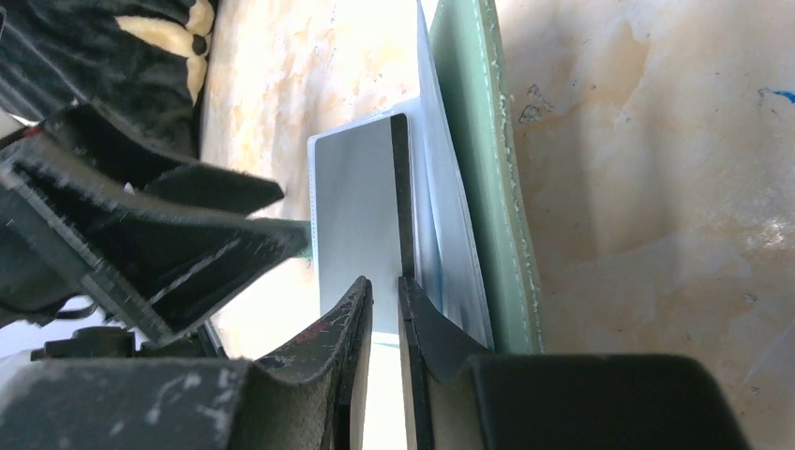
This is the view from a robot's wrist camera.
[request] The distance from the gripper fingertips to the green cover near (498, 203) is what, in inches?
[reply] 2.5
